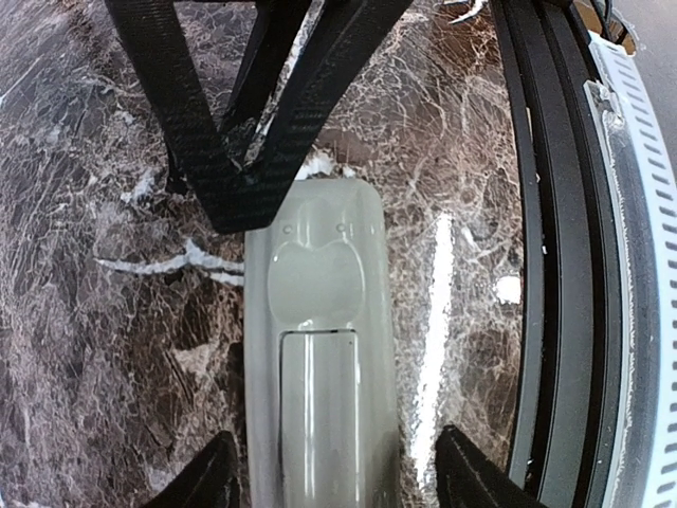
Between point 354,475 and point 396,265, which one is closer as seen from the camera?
point 354,475

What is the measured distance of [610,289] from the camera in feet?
0.440

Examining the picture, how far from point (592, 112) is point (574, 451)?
0.593 feet

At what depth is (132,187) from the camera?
14.5 centimetres

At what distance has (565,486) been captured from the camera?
0.110m

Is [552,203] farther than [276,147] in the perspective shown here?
Yes

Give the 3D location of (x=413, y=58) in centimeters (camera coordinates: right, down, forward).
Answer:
(4.4, -10.4, 16.9)

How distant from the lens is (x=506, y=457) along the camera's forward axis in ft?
0.379

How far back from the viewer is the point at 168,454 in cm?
11.4

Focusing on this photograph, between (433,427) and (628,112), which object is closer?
(433,427)

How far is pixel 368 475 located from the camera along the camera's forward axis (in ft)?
0.305

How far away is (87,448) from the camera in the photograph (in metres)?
0.112

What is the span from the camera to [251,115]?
0.105m

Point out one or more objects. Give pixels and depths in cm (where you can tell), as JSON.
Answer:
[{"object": "remote control", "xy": [317, 349], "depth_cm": 10.4}, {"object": "white slotted rail", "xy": [662, 213]}]

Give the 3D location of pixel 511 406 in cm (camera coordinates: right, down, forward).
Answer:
(7.1, 5.9, 12.1)

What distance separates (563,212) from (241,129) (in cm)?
14.3

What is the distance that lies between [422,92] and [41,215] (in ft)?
0.654

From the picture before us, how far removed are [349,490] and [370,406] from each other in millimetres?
26
